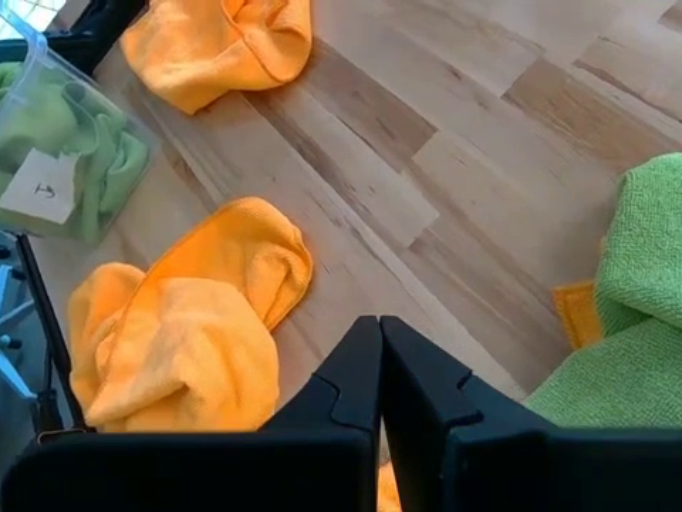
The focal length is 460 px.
The spot at pixel 68,219 and the spot at pixel 13,147: distance in cm? -> 8.9 centimetres
What distance separates the spot at pixel 117,172 from the camera in cm? -> 47.3 centimetres
Say the depth of the spot at pixel 13,147. (in cm) -> 39.1 centimetres
